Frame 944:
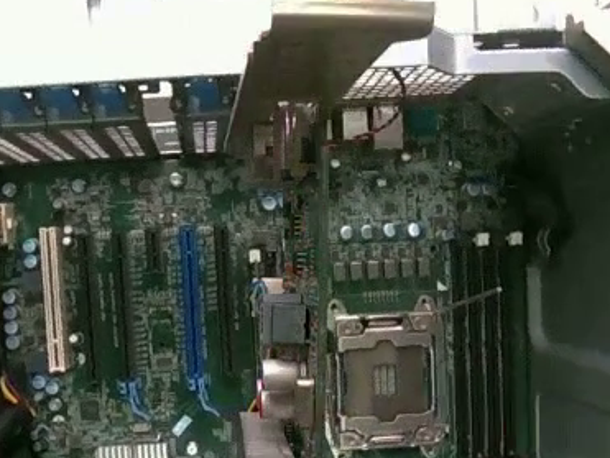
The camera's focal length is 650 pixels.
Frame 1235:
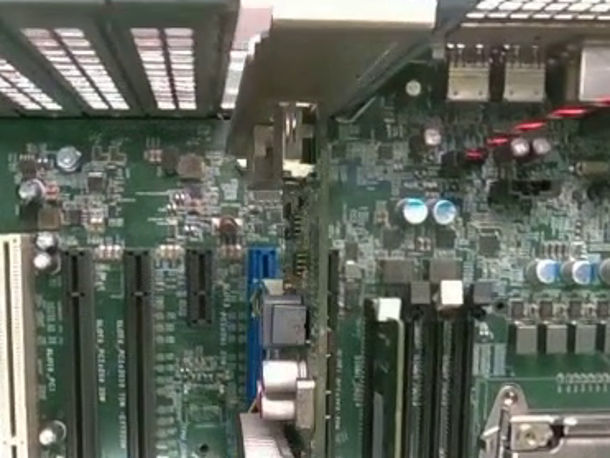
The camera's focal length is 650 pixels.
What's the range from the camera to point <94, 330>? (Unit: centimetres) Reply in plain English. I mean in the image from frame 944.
Point <94, 330> sits about 37.6 centimetres away.

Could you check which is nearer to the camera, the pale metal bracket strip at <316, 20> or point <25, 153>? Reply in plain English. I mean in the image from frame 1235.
The nearer one is the pale metal bracket strip at <316, 20>.

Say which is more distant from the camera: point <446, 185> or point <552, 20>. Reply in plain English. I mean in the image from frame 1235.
Point <446, 185> is further away.

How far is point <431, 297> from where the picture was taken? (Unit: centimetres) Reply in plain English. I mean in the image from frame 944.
It's about 40.8 centimetres away.

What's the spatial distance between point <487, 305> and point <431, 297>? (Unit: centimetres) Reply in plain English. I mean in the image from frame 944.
Roughly 3.5 centimetres in a straight line.

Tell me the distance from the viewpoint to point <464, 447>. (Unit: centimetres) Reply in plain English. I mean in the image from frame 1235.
The camera is 22.5 centimetres from point <464, 447>.

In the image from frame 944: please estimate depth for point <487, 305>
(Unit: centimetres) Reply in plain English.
Around 41.2 centimetres.

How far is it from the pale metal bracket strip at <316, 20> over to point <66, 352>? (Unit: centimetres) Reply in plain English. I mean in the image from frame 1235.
The distance is about 15.5 centimetres.

